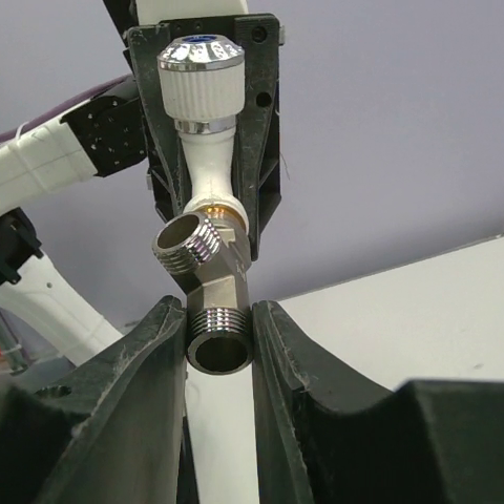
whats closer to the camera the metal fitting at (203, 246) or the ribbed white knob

The metal fitting

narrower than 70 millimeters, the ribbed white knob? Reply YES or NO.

YES

